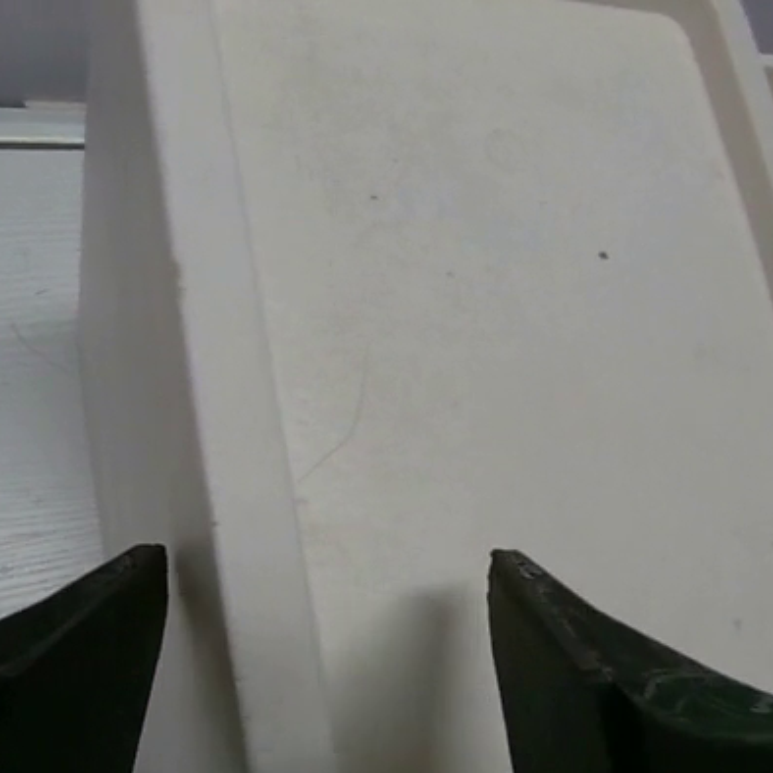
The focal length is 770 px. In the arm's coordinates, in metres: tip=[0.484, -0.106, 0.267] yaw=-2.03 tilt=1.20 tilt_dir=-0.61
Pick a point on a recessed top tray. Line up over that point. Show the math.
Recessed top tray: pixel (522, 352)
Spot straight below the gripper: (312, 571)
Error right in the picture ≈ 0.053 m
Error up in the picture ≈ 0.057 m
Picture right, in the arm's axes = (cos(yaw), sin(yaw)) = (cos(-2.03), sin(-2.03)) = (-0.443, -0.896)
Picture up, in the arm's axes = (-sin(yaw), cos(yaw)) = (0.896, -0.443)
Move = error right × picture right + error up × picture up = 0.053 × (-0.443, -0.896) + 0.057 × (0.896, -0.443) = (0.028, -0.073) m
Target = tip + move = (0.484, -0.106) + (0.028, -0.073) = (0.512, -0.179) m
Distance to move = √(0.028² + (-0.073)²) = 0.078 m
Lined up already (within 0.02 m)? 0.078 ≥ 0.02, so no
